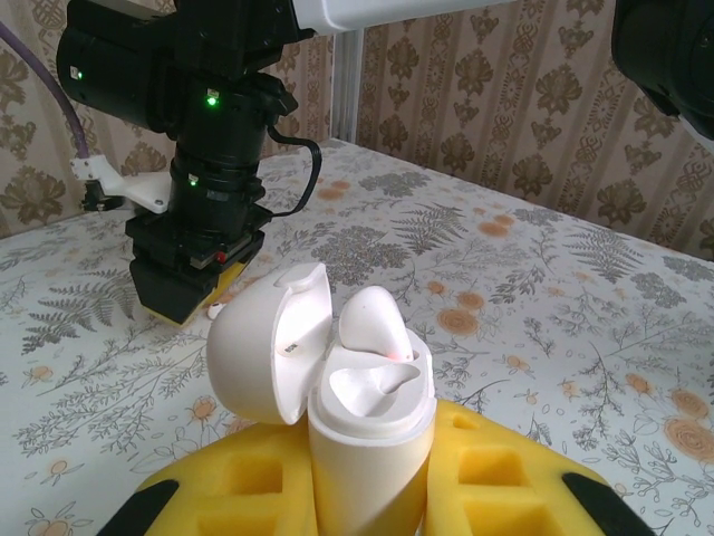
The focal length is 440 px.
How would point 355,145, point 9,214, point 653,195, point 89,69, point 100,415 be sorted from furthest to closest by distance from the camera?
1. point 355,145
2. point 653,195
3. point 9,214
4. point 100,415
5. point 89,69

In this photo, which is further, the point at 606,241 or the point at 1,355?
the point at 606,241

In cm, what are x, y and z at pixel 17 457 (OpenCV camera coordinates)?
(-21.9, 12.0, 27.4)

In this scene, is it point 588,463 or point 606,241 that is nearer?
point 588,463

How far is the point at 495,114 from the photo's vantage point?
2.377ft

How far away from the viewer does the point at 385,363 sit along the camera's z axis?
0.260 feet

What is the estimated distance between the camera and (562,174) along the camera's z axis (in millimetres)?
697

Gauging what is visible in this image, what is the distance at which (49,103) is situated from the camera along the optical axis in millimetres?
498

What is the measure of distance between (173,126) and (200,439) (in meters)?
0.212

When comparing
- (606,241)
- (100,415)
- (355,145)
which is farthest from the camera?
(355,145)

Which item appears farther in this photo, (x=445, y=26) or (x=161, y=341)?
(x=445, y=26)

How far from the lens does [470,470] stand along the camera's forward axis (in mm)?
70

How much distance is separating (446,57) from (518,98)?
0.144 metres

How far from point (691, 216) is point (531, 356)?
41.6 cm

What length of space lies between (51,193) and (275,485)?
0.610 m

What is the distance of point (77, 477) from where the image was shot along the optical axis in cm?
26.7

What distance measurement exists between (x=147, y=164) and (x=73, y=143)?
0.102m

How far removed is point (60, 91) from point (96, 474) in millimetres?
249

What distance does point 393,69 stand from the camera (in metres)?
0.806

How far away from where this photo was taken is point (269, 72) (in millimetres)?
731

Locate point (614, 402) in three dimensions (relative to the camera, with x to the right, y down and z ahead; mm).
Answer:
(209, 110, 354)

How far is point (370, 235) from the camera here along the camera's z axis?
0.553m

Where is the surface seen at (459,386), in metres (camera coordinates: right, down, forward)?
(0.080, 0.097, 0.356)
